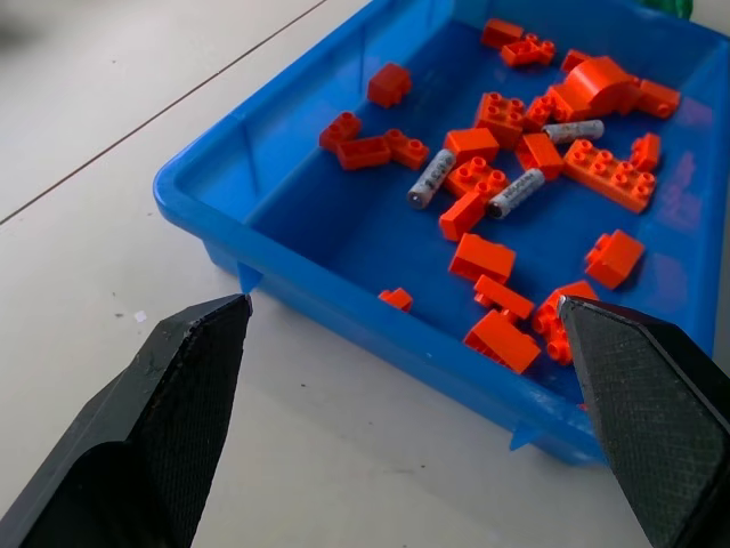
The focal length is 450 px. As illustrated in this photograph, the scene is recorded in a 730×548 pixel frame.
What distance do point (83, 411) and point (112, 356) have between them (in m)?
0.160

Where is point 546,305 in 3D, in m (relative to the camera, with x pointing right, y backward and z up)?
(0.089, -0.218, -0.013)

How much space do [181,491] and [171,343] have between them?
2.2cm

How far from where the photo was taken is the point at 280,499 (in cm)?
18.0

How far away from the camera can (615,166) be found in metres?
0.298

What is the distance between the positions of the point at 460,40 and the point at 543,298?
0.806 feet

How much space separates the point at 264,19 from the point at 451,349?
0.317 m

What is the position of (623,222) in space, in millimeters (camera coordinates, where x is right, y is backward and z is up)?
(164, -283, 36)

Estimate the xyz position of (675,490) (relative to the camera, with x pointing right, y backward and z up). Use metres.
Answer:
(0.045, -0.064, -0.031)

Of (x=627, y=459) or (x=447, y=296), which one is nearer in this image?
(x=627, y=459)

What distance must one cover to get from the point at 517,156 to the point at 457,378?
194 mm

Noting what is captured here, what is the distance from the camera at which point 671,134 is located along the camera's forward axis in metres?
0.324

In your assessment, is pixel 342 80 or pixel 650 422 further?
pixel 342 80

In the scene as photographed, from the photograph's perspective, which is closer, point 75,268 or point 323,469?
point 323,469

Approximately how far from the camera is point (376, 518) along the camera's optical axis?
0.597 feet

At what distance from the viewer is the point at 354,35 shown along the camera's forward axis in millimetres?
266

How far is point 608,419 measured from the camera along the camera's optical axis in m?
0.083

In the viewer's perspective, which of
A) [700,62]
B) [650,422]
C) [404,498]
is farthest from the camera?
[700,62]

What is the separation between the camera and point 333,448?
196 millimetres

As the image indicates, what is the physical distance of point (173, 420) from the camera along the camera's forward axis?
65 mm

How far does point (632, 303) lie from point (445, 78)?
21.1 centimetres

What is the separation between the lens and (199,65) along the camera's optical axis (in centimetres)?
31.2

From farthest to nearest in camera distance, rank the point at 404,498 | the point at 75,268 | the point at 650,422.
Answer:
the point at 75,268
the point at 404,498
the point at 650,422
